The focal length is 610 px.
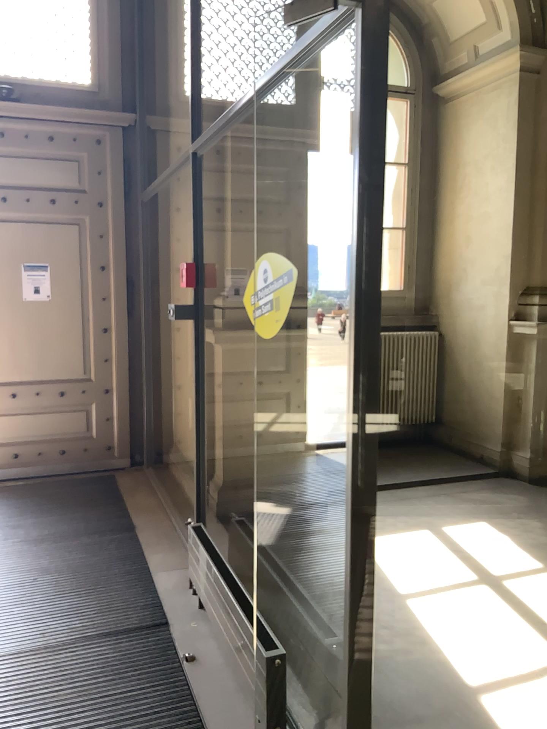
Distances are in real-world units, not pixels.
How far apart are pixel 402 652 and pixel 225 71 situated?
3.65m

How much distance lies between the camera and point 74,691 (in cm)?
241

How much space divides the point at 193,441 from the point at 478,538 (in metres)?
1.97

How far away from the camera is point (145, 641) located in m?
2.74

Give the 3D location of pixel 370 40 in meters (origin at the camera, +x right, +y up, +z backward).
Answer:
(0.24, 0.78, -1.51)

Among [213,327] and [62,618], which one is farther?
[213,327]

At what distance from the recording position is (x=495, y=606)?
10.1 ft

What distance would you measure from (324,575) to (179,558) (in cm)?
84

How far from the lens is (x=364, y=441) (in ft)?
5.23

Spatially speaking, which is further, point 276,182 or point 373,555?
point 276,182

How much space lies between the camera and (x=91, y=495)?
180 inches

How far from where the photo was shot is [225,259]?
13.9 feet

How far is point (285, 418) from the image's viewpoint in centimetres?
435

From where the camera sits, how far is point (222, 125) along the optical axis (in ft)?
8.77

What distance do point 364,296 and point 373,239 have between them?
0.48ft

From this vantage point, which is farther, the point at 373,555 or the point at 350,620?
the point at 373,555

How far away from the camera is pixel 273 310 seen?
87.3 inches

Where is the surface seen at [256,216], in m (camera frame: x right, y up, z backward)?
(-0.11, 0.97, -4.23)

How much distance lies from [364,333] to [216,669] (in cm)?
171

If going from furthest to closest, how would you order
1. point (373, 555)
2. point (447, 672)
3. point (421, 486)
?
point (421, 486) → point (373, 555) → point (447, 672)

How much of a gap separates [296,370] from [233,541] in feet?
4.12

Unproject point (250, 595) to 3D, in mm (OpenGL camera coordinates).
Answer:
(-82, -907, -2322)

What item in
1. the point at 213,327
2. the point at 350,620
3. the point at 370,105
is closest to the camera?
the point at 370,105
